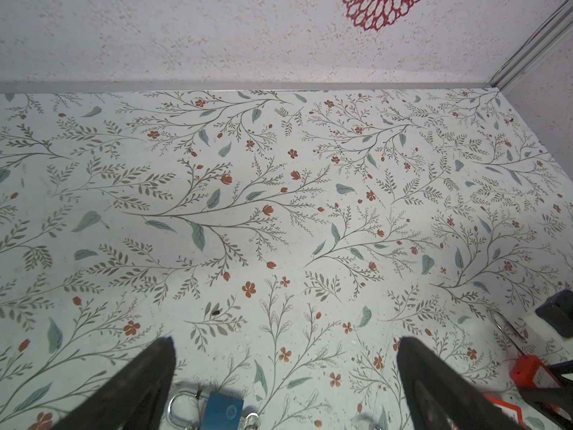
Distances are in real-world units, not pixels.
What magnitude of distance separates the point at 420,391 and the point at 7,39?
568mm

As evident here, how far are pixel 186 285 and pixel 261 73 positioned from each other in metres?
0.392

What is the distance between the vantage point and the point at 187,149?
14.19 inches

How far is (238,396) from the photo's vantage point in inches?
9.85

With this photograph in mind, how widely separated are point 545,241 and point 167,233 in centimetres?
62.1

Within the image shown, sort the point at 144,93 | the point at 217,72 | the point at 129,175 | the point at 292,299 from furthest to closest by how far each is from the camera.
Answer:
the point at 217,72
the point at 144,93
the point at 129,175
the point at 292,299

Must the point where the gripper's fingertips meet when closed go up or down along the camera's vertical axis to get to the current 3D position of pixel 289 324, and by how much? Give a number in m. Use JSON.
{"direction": "down", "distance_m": 0.072}

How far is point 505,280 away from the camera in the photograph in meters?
0.377

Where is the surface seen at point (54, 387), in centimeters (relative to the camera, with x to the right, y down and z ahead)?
(-21.6, 15.1, 22.5)

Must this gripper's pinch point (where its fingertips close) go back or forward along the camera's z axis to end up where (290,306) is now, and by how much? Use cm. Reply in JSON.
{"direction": "forward", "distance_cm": 20.2}

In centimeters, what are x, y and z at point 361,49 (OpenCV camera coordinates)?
(15.4, -31.6, 48.9)

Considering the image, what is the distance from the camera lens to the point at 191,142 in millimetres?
367

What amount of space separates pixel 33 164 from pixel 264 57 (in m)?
0.381

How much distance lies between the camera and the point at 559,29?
1.762 feet

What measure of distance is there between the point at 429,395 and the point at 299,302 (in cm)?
22.6

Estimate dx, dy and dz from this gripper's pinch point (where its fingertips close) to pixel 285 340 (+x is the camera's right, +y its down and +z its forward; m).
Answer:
(0.000, 0.086, 0.186)

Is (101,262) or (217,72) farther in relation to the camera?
(217,72)

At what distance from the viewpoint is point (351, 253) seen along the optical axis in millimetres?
342

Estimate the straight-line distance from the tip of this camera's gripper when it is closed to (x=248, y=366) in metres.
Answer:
0.202

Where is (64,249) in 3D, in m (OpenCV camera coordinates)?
(-0.252, 0.037, 0.274)

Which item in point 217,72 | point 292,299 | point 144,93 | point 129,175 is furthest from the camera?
point 217,72

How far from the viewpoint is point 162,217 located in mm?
311

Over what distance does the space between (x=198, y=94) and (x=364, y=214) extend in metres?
0.332

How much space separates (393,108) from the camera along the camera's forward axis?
499 millimetres

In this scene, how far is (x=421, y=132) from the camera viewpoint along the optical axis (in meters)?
0.485

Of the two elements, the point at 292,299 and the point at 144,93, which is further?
the point at 144,93

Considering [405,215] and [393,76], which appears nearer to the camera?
[405,215]
